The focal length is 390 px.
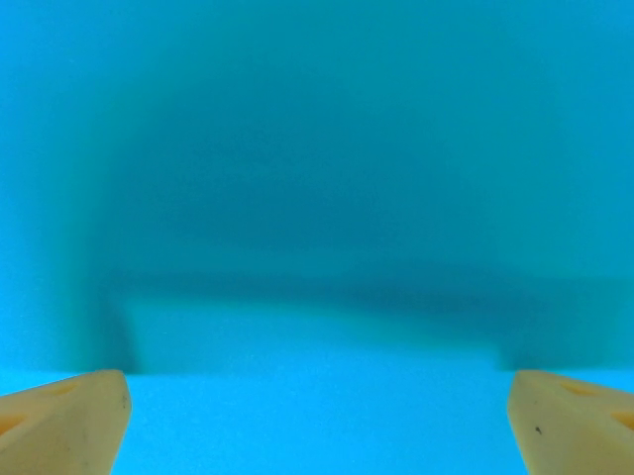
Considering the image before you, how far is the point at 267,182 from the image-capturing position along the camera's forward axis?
3.35 inches

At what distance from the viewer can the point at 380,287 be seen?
0.308ft

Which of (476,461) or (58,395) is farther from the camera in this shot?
(476,461)

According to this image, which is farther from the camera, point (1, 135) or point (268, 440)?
point (268, 440)

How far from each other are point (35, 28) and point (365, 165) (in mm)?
70

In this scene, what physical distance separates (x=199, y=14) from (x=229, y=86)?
0.046 ft

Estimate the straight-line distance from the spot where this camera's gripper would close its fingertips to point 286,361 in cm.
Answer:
1.2

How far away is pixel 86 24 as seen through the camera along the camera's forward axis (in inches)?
2.92

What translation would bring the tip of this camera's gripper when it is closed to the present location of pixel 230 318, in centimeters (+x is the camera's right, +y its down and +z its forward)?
(-2.2, -1.7, 0.2)

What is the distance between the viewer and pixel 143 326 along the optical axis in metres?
0.096

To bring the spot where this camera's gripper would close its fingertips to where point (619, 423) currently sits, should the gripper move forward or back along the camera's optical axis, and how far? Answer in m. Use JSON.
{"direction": "back", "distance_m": 0.028}

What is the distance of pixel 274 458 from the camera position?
4.34 inches

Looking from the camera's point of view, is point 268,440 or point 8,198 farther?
point 268,440

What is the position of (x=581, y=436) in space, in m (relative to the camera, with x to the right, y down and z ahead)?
(0.047, 0.035, 0.069)

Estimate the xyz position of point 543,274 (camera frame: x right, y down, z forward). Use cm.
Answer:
(5.4, 0.8, 9.3)

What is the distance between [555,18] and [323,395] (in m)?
0.100

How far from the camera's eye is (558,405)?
75mm

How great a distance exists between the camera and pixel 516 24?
0.075m

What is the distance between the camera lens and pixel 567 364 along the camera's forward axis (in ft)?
0.331

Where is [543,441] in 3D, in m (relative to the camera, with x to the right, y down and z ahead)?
(0.047, 0.042, 0.080)

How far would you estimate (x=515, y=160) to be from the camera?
0.277 ft

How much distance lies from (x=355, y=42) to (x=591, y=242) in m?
0.071

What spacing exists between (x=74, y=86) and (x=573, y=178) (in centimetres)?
10.8

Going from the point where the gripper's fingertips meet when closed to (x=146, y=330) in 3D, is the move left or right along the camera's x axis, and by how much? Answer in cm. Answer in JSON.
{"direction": "left", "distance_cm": 4.3}

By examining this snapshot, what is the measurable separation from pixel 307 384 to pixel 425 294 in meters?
0.039
